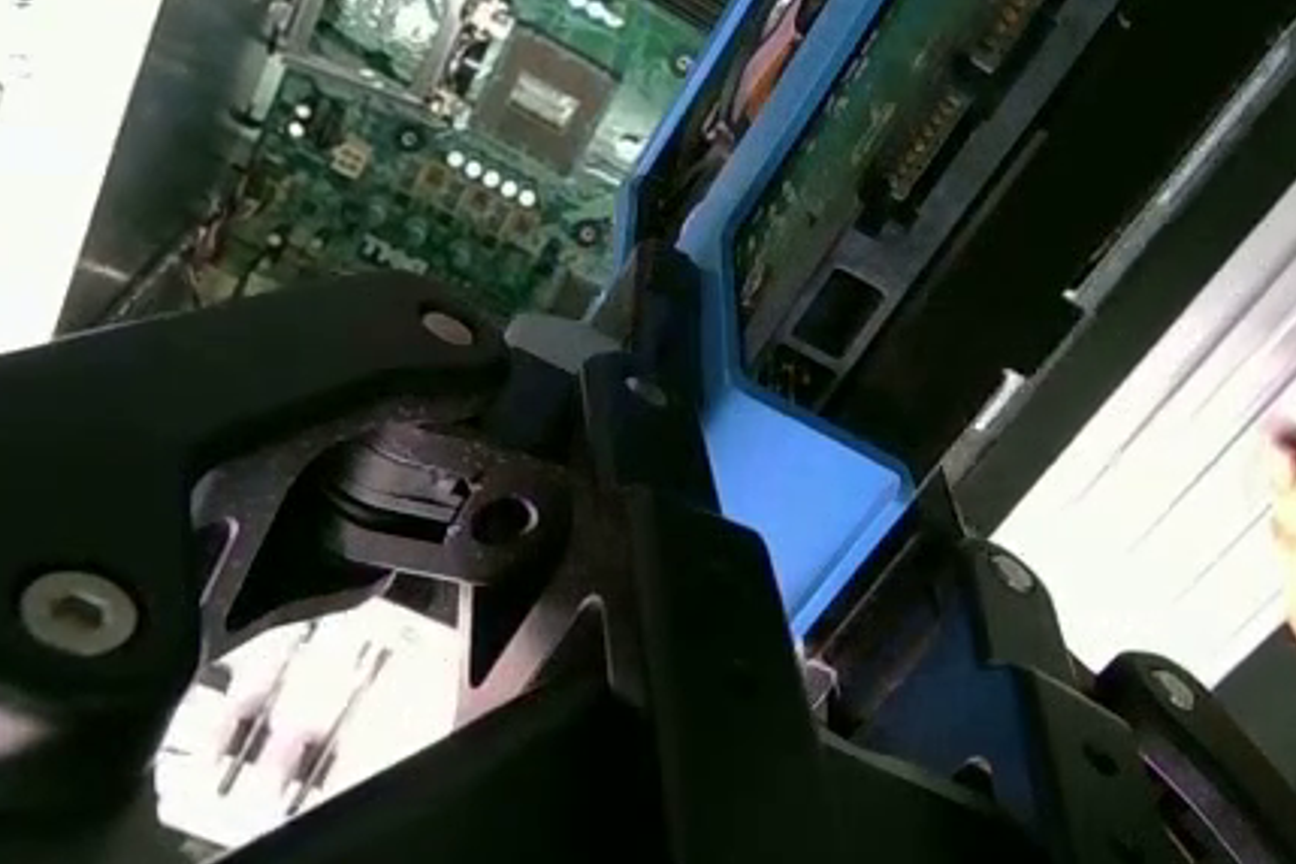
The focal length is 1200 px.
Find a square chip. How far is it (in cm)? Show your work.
Position in the image: (542, 104)
Opposite edges: (495, 74), (594, 126)
Size in the image = sqrt((594 - 495)^2 + (126 - 74)^2) = 112 px
Physical size ≈ 4.0 cm
Depth = focal length * physical size / size in the image = 1200 * 4.0 / 112 = 42.9 cm
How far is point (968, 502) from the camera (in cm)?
33.7
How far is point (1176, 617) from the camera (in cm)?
58.0
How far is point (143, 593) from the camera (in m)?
0.07
